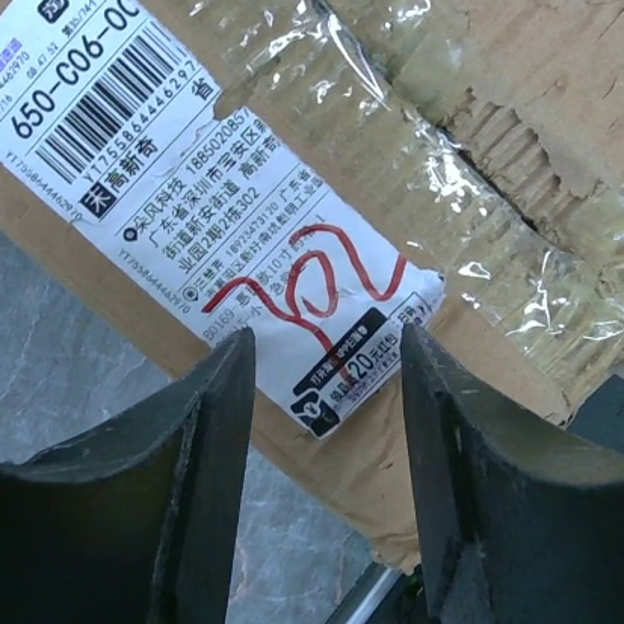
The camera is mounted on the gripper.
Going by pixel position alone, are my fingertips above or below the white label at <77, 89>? The fingertips appear below the white label at <77, 89> in the image.
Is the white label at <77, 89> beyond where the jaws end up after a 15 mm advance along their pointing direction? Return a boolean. true
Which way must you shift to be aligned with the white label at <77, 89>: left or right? Confirmed: left.
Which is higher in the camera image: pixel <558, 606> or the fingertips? In the camera image, the fingertips appear higher than pixel <558, 606>.
